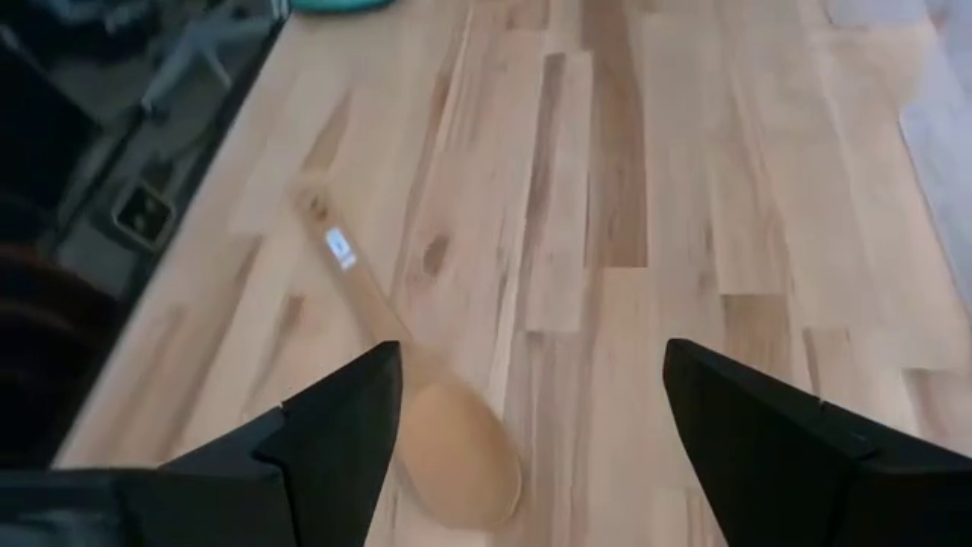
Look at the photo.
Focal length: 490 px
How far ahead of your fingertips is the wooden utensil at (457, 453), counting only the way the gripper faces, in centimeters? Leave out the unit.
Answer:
14.2
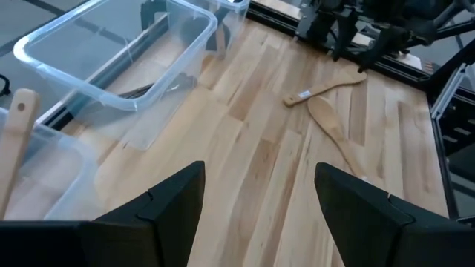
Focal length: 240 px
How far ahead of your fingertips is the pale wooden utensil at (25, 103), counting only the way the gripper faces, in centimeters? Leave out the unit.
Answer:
13.9
